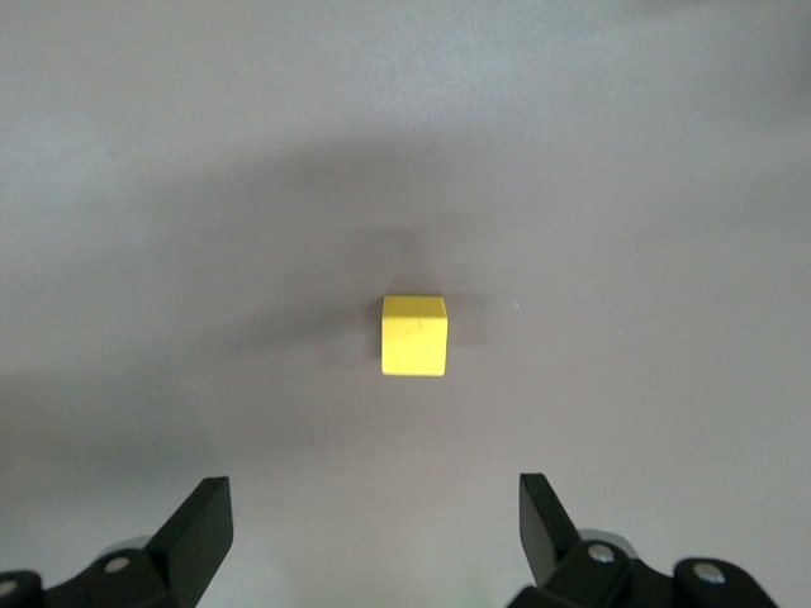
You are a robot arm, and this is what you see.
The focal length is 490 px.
- grip width for the yellow block at [415, 319]: 50 millimeters
